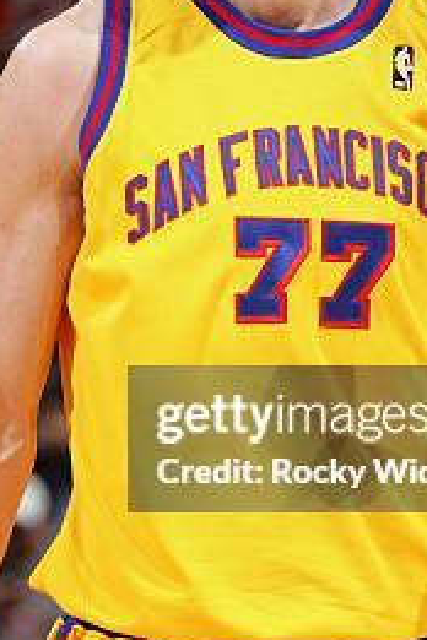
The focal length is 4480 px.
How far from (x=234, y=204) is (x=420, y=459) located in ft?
1.46

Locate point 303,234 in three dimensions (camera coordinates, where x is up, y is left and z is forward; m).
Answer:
(0.12, -0.12, 6.24)

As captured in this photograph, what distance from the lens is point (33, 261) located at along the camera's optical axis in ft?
20.9

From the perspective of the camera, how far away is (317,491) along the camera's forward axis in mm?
6213

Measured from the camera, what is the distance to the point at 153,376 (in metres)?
6.28

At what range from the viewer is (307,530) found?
618 cm

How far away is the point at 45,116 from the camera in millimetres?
6385

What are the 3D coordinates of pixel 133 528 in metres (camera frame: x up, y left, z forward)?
(-0.29, 0.11, 6.26)

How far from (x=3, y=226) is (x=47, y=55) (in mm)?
259

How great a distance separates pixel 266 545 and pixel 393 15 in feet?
3.03

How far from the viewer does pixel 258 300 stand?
6202 mm

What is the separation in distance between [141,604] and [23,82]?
78 centimetres

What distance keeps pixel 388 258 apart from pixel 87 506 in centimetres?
57

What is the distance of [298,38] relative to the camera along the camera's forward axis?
655cm

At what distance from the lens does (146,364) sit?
628 cm

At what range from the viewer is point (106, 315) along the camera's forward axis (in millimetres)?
6327

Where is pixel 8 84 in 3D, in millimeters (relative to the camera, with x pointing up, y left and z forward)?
(338, 294, 6435)

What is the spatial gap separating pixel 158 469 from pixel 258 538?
0.19m
